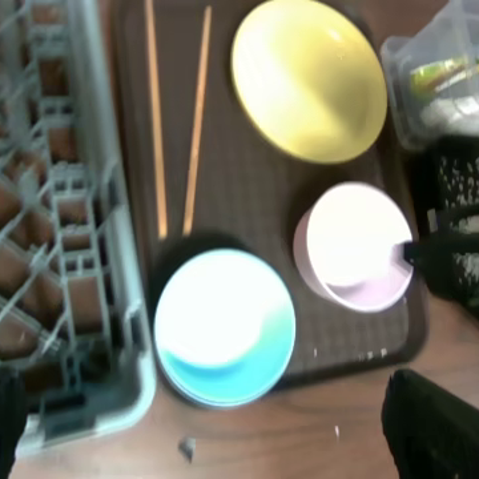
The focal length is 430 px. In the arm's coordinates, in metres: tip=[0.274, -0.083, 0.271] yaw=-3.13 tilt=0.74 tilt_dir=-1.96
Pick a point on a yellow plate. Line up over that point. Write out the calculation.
Yellow plate: pixel (306, 71)
Spot straight below the gripper: (84, 347)
Gap right in the picture ≈ 0.215 m
Gap up in the picture ≈ 0.291 m
Picture right, in the arm's axes = (cos(yaw), sin(yaw)) = (cos(-3.13), sin(-3.13)) = (-1.000, -0.012)
Picture up, in the arm's axes = (-sin(yaw), cos(yaw)) = (0.012, -1.000)
Move = gap right · picture right + gap up · picture up = 0.215 · (-1.000, -0.012) + 0.291 · (0.012, -1.000) = (-0.212, -0.294) m
Goal = tip + move = (0.274, -0.083) + (-0.212, -0.294) = (0.062, -0.377) m
Distance to move = √((-0.212)² + (-0.294)²) = 0.362 m
Lined up to begin with (within 0.02 m)? 0.362 ≥ 0.02, so no
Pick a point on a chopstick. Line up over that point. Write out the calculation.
Chopstick: pixel (205, 28)
Spot straight below the gripper: (84, 347)
Gap right in the picture ≈ 0.100 m
Gap up in the picture ≈ 0.314 m
Picture right, in the arm's axes = (cos(yaw), sin(yaw)) = (cos(-3.13), sin(-3.13)) = (-1.000, -0.012)
Picture up, in the arm's axes = (-sin(yaw), cos(yaw)) = (0.012, -1.000)
Move = gap right · picture right + gap up · picture up = 0.100 · (-1.000, -0.012) + 0.314 · (0.012, -1.000) = (-0.096, -0.315) m
Goal = tip + move = (0.274, -0.083) + (-0.096, -0.315) = (0.178, -0.398) m
Distance to move = √((-0.096)² + (-0.315)²) = 0.329 m
Lined up to begin with (within 0.02 m)? 0.329 ≥ 0.02, so no
